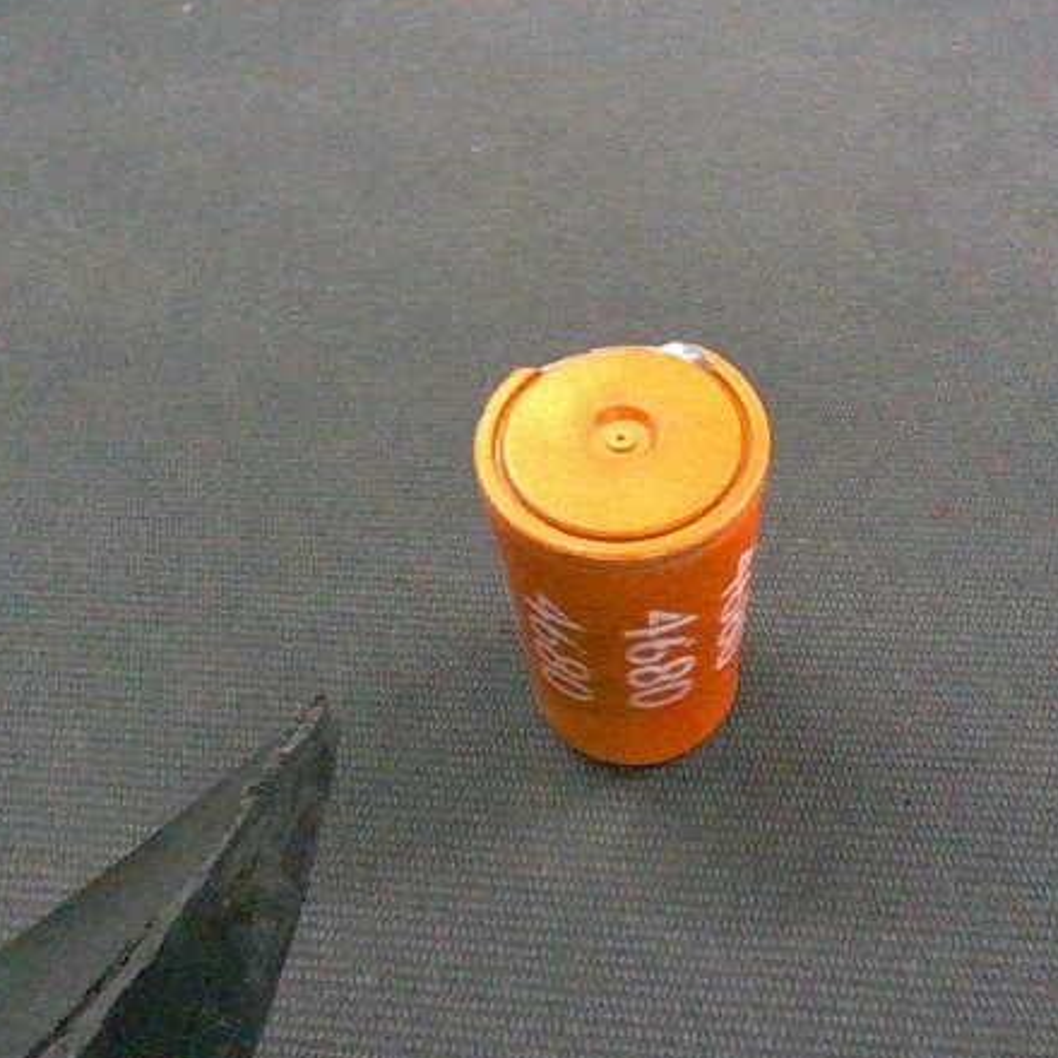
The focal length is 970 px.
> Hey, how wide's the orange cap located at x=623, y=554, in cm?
That'd be about 4.2 centimetres.
